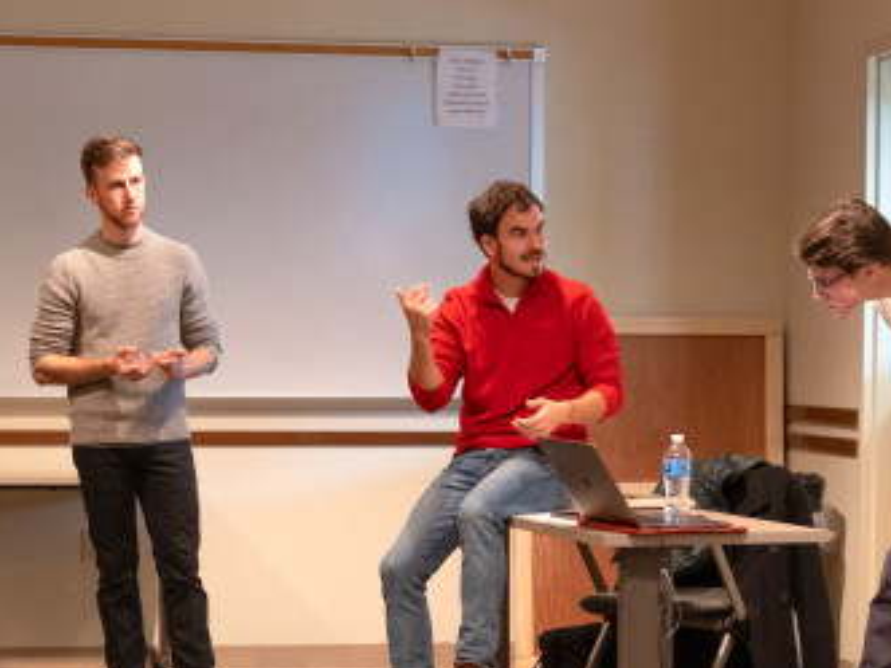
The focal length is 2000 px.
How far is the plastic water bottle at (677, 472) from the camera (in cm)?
519.9
